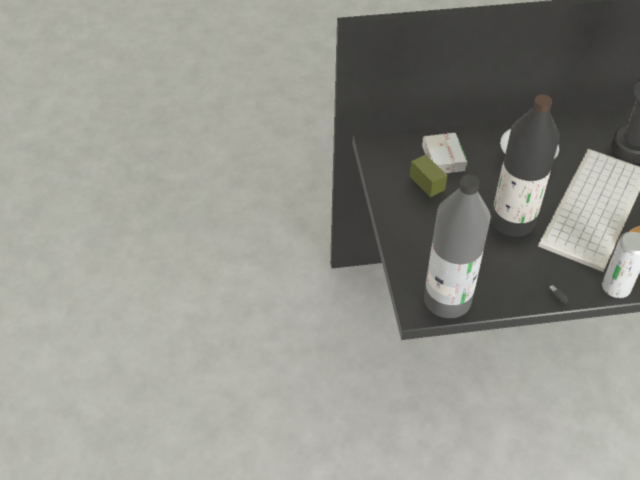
[INFO] distance camera to the box located at (428, 175): 184 cm
[INFO] distance camera to point (568, 223): 179 cm
[INFO] distance camera to the bottle located at (525, 170): 166 cm
